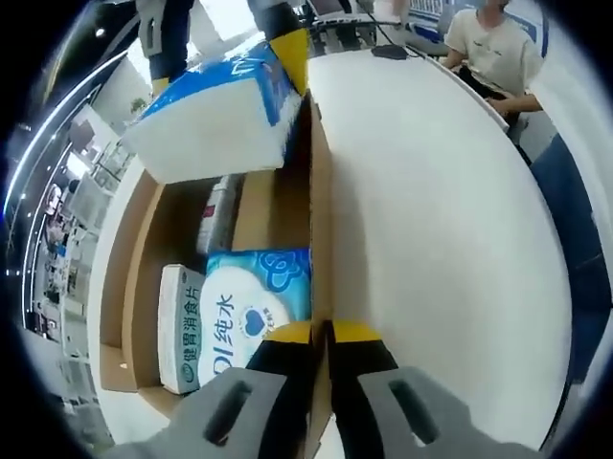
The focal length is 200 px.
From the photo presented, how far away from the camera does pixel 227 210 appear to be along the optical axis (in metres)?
0.215

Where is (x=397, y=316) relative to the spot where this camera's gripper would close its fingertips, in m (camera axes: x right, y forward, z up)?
(0.068, 0.021, -0.016)

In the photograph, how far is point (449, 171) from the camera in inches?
7.20

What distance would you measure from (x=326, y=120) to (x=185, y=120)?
248mm

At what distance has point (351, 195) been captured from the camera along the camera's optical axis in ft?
0.664

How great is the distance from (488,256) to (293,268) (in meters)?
0.175

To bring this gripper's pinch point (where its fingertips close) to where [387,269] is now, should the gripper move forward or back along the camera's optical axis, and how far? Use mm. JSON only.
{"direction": "forward", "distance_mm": 40}

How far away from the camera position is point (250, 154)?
8.3cm

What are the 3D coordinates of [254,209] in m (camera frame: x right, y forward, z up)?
(-0.071, 0.225, 0.029)

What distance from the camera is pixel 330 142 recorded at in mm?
243

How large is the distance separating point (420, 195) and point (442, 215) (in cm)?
3.1

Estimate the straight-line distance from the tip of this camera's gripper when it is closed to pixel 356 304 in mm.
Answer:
50

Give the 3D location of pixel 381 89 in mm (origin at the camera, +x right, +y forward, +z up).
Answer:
(115, 276, 257)

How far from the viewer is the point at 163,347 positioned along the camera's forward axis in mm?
116

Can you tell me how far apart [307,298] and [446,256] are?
12.6 cm

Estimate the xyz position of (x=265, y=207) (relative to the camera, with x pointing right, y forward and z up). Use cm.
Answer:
(-5.7, 22.2, 3.2)

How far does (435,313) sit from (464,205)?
0.364 feet

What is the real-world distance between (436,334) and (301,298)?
115 millimetres

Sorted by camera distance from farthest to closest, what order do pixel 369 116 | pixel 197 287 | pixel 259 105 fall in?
pixel 369 116
pixel 197 287
pixel 259 105

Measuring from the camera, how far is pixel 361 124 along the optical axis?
0.244 m

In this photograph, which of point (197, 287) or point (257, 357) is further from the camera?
point (197, 287)

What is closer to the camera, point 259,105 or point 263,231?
point 259,105

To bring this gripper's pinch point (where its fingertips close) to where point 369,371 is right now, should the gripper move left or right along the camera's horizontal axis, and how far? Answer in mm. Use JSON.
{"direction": "right", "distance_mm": 22}

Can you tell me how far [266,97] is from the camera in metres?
0.059

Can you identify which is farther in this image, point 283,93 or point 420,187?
point 420,187

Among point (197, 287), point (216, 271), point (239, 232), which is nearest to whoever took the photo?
point (216, 271)

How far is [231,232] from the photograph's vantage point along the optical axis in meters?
0.218
